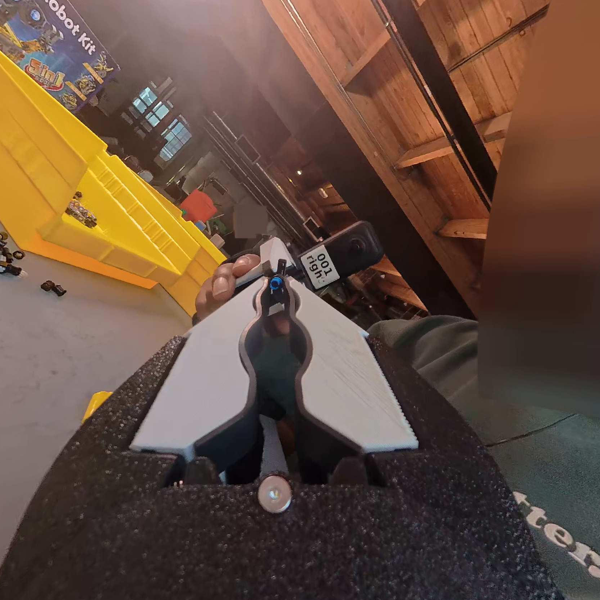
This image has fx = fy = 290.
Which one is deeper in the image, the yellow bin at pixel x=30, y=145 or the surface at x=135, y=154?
The surface at x=135, y=154
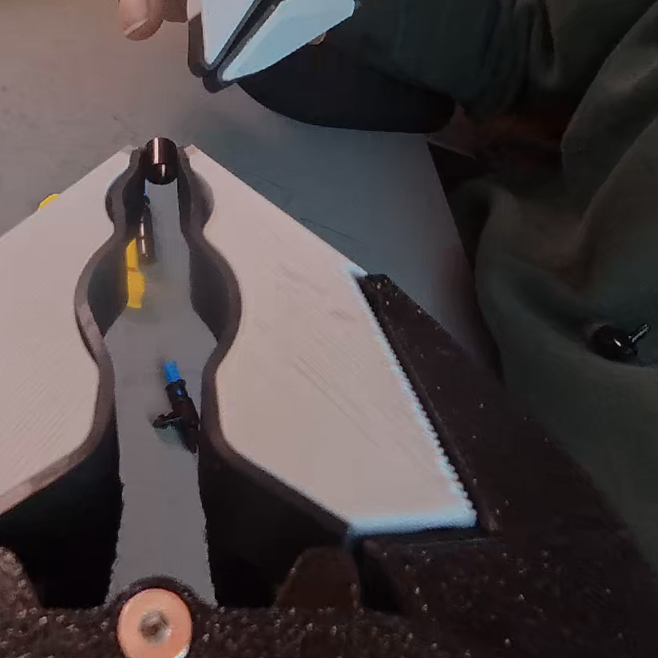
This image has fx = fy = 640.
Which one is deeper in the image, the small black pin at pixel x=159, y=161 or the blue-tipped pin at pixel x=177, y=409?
The blue-tipped pin
